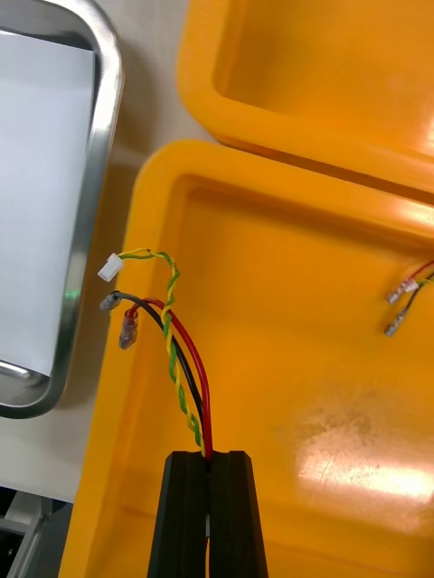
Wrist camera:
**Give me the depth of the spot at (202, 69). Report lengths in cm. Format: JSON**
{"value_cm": 15.2}

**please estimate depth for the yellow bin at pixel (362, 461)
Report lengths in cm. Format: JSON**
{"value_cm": 27.6}

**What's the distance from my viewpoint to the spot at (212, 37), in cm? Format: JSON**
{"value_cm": 14.9}

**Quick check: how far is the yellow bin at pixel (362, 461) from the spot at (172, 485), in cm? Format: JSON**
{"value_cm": 23.9}

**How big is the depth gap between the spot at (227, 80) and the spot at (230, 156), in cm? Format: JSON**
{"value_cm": 4.8}

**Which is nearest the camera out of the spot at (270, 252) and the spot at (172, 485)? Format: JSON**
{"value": "spot at (172, 485)"}

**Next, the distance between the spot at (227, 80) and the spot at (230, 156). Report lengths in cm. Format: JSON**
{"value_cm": 7.9}

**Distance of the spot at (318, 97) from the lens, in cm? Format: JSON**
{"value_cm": 21.2}

